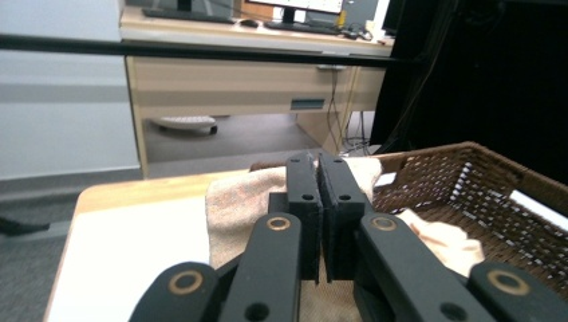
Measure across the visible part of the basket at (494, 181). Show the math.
Actual size ≈ 12.7 cm
Opposite edges: (470, 235), (506, 158)
Apparent size = √((506 - 470)² + (235 - 158)²) = 85 px
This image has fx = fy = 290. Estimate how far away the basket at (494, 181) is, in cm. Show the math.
Depth = focal length · actual size / apparent size = 290 · 12.7 / 85 = 43.3 cm
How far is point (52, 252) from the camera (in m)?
1.05
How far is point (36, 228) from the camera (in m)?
1.12
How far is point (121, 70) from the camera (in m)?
1.23
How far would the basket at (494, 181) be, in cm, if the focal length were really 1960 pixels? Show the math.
Depth = focal length · actual size / apparent size = 1960 · 12.7 / 85 = 292.8 cm
